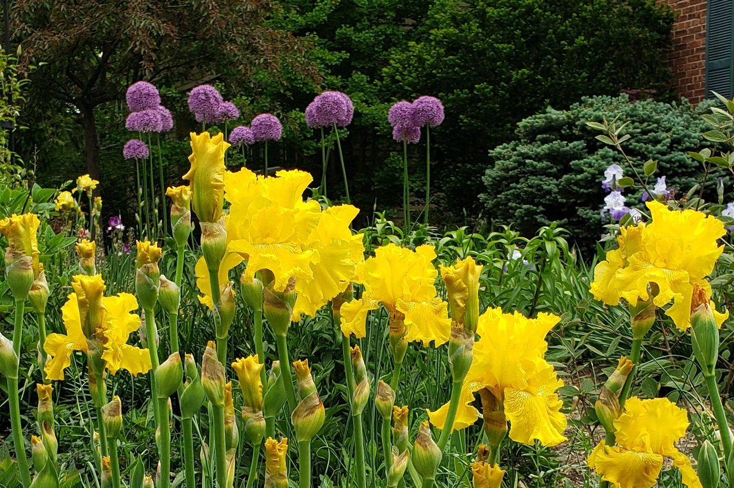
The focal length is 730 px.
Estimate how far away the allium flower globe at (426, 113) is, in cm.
480.1
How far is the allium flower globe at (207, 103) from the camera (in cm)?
455.1
